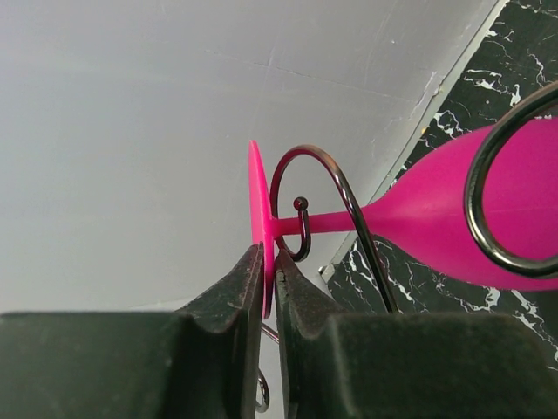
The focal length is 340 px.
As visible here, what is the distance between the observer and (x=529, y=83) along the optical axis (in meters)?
0.355

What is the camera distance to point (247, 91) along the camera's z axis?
0.384 m

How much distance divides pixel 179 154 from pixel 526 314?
0.429 m

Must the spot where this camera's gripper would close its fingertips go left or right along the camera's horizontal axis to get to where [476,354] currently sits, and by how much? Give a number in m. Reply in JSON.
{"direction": "right", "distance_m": 0.021}

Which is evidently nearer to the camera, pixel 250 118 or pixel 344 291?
pixel 250 118

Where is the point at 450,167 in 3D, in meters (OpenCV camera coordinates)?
(0.071, -0.018, 0.136)

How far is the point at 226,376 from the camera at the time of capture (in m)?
0.056

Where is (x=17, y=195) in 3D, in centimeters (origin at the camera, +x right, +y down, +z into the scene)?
(-28.0, -1.7, 37.2)

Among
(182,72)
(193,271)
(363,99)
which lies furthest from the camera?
(193,271)

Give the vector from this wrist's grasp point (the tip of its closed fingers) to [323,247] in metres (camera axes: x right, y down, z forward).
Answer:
(0.098, 0.049, 0.501)

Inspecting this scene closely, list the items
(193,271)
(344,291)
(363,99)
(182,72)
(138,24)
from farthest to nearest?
1. (344,291)
2. (193,271)
3. (363,99)
4. (182,72)
5. (138,24)

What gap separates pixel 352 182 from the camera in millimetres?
544

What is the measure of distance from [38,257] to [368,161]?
1.557ft

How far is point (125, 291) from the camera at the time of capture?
0.536 meters

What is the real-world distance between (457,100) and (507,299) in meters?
0.246

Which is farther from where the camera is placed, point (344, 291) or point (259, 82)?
point (344, 291)

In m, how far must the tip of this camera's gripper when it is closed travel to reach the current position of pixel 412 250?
0.066

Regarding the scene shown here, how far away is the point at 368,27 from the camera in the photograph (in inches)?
14.76

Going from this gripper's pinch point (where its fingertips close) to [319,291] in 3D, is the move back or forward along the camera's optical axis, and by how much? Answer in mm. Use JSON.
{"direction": "back", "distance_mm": 55}

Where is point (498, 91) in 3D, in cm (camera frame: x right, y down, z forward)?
(25.6, -13.6, 38.3)

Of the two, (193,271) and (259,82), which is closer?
(259,82)

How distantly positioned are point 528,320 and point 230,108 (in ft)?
1.318

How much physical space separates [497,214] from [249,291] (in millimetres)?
97

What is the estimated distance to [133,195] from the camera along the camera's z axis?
427 mm

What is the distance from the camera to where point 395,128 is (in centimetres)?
49.1

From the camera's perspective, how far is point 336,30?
0.367 meters

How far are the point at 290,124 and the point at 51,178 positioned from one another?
0.283 m
